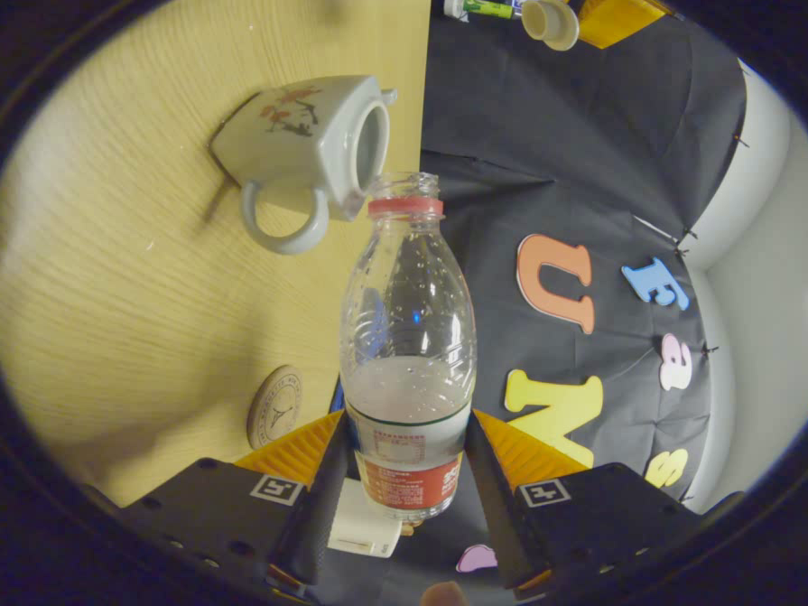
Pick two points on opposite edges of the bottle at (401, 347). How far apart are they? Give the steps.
Physical size ≈ 5.2 cm
Edge pixels: (340, 347), (475, 347)
Size in pixels = 475 − 340 = 135 px
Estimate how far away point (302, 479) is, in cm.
7.2
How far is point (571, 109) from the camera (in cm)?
75.6
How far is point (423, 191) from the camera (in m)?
0.11
